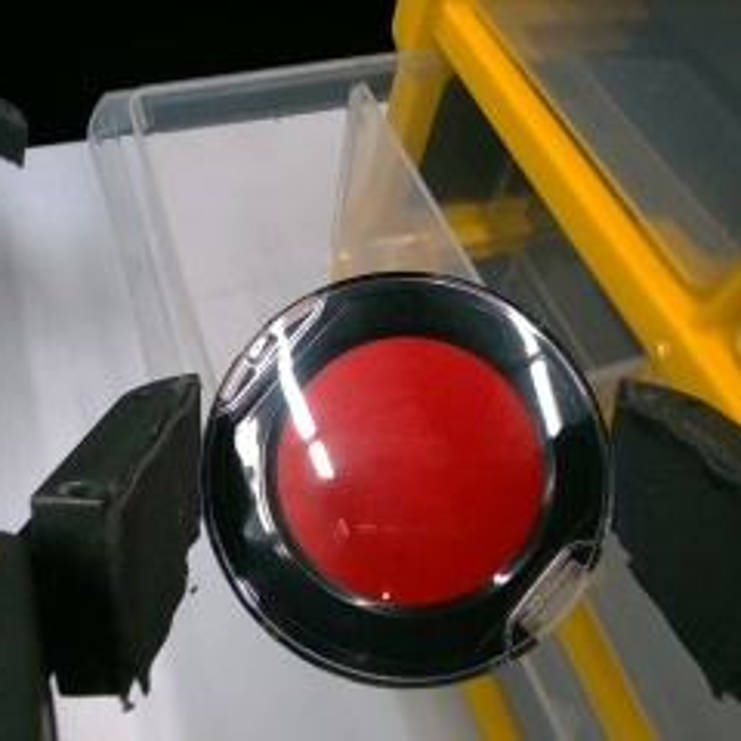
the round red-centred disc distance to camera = 0.086 metres
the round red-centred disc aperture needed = 0.034 metres
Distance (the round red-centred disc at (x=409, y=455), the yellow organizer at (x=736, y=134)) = 0.098 metres
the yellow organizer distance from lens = 0.128 metres
